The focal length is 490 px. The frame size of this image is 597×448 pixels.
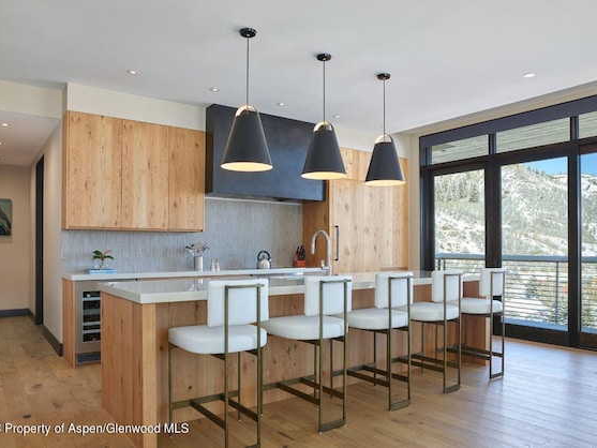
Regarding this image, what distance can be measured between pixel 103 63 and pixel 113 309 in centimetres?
236

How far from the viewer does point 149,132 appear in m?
5.32

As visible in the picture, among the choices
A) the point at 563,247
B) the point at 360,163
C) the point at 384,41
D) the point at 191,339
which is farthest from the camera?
the point at 360,163

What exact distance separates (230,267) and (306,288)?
334cm

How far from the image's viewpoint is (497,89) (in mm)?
5131

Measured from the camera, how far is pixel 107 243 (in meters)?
5.37

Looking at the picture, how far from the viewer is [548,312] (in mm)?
5651

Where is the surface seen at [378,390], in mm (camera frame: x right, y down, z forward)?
(621, 1286, 3783)

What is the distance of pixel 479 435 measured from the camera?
287 centimetres

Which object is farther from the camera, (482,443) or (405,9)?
(405,9)

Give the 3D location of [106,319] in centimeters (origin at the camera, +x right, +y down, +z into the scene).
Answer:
(-128, 64, 330)

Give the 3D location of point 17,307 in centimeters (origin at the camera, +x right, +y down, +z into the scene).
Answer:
(-439, 130, 774)

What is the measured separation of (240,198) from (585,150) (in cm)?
401

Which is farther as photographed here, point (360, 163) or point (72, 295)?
point (360, 163)

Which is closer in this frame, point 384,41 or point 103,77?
point 384,41

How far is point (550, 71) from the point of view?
459 cm

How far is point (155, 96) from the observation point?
532cm

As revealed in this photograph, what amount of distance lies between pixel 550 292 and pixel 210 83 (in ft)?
14.5

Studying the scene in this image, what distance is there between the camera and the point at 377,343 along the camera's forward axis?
413cm

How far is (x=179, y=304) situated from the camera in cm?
308

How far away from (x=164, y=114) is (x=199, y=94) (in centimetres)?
50

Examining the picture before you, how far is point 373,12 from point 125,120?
294 cm

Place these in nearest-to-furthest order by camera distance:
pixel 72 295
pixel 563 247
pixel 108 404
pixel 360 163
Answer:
pixel 108 404 < pixel 72 295 < pixel 563 247 < pixel 360 163
